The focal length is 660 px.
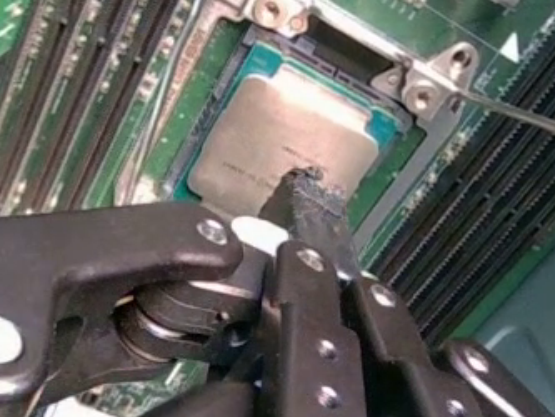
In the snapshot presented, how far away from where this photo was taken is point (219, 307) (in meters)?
0.109

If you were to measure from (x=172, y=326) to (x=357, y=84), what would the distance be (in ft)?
0.316

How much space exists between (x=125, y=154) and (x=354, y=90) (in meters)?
0.066

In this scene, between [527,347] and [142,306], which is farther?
[527,347]

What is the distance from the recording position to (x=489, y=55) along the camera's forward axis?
0.180 metres

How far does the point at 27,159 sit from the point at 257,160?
66 mm

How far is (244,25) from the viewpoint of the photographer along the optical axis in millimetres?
174

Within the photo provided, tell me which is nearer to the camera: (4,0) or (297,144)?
(4,0)

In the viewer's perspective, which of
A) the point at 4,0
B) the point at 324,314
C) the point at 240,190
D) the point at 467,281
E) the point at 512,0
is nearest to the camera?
the point at 324,314

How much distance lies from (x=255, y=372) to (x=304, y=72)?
0.101m

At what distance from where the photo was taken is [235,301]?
0.360 feet

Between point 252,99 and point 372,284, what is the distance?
2.63 inches

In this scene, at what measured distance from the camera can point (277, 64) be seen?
174mm

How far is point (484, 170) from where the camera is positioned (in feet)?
0.639

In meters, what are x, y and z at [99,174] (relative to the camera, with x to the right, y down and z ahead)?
(-0.052, -0.010, 0.191)

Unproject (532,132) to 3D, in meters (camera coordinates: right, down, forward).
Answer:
(0.070, -0.021, 0.186)

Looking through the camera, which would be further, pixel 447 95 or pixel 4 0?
pixel 447 95

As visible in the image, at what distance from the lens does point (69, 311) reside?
8.7cm

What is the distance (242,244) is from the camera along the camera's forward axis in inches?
5.00

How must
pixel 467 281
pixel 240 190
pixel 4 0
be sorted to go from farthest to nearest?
pixel 467 281 → pixel 240 190 → pixel 4 0

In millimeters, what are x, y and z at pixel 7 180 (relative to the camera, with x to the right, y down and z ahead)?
(-78, -8, 189)

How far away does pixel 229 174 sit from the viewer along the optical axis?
0.185 m

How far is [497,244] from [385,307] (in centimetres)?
9.5
